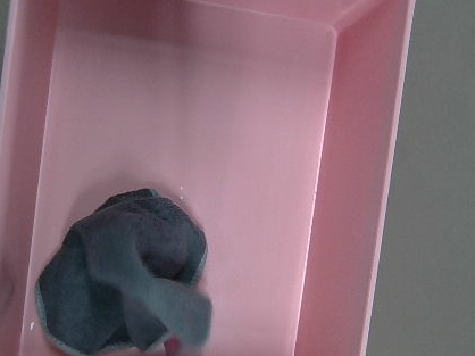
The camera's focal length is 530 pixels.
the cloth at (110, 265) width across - 12.1 centimetres
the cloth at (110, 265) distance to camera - 33.6 centimetres
